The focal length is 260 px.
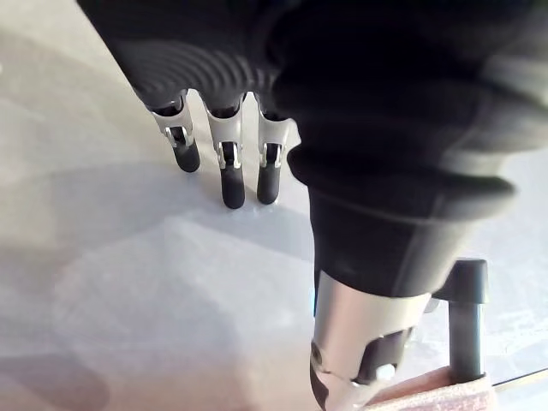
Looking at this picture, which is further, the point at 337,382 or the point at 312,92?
the point at 337,382

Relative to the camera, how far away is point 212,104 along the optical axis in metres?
0.083

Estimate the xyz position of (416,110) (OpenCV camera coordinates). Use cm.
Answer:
(2.3, -1.7, 4.4)

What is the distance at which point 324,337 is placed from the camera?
0.247 feet

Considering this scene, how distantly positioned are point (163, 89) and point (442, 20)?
70mm

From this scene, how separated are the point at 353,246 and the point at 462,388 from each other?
91 millimetres

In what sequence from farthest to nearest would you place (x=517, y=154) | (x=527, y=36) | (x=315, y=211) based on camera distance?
(x=517, y=154) > (x=315, y=211) > (x=527, y=36)

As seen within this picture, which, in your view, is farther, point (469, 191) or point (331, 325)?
point (331, 325)

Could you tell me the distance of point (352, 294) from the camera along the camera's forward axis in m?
0.064

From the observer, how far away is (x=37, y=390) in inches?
3.88

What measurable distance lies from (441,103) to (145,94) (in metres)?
0.080

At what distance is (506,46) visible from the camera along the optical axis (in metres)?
0.038

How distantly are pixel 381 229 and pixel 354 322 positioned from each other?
28mm

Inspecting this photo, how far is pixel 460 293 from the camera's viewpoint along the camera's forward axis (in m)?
0.103

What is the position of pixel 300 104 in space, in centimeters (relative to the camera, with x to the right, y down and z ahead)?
(0.4, -2.4, 5.6)

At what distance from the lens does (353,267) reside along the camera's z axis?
6.1 centimetres

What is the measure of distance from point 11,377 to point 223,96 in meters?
0.132

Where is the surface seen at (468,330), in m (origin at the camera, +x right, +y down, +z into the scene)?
(0.074, 0.046, 0.103)

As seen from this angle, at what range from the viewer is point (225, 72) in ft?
0.219

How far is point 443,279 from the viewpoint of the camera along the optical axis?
6.3cm

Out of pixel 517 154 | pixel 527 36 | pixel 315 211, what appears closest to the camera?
pixel 527 36

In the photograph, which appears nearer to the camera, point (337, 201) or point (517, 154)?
point (337, 201)

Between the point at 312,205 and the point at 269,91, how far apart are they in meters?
0.035
